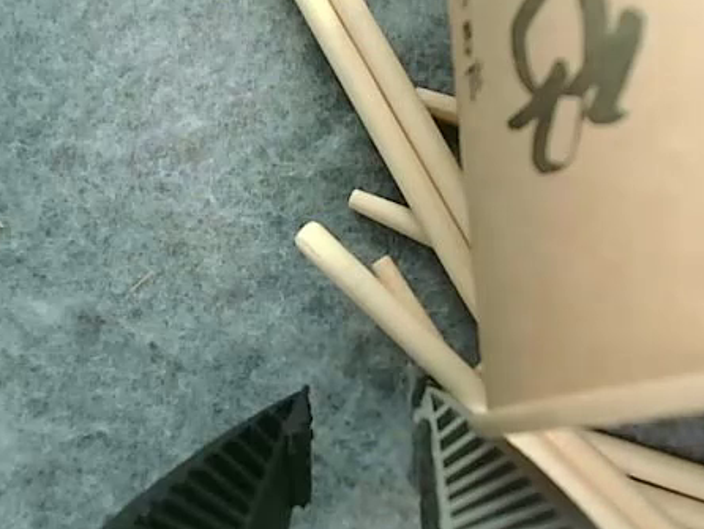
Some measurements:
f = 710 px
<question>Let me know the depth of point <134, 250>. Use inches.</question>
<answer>5.6 in</answer>
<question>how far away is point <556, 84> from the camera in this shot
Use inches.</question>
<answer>2.9 in</answer>
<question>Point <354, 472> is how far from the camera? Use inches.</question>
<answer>5.2 in</answer>
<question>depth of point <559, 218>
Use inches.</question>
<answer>2.8 in</answer>
